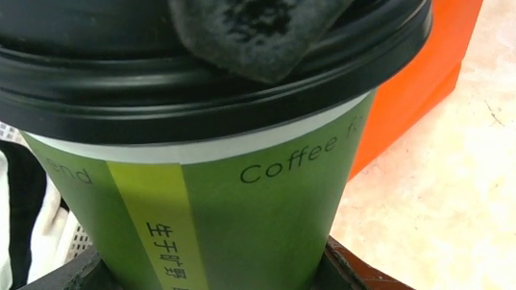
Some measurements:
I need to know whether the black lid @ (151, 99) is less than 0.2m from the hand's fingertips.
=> yes
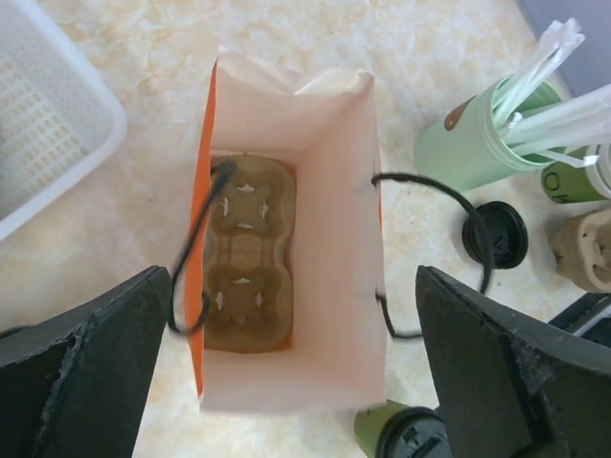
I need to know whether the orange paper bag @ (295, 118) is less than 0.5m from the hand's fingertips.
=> yes
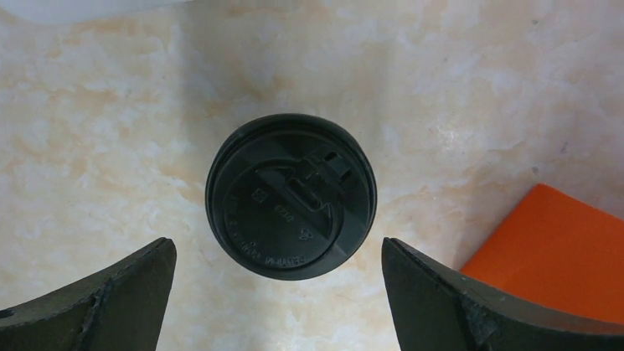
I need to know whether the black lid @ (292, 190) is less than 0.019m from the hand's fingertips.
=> no
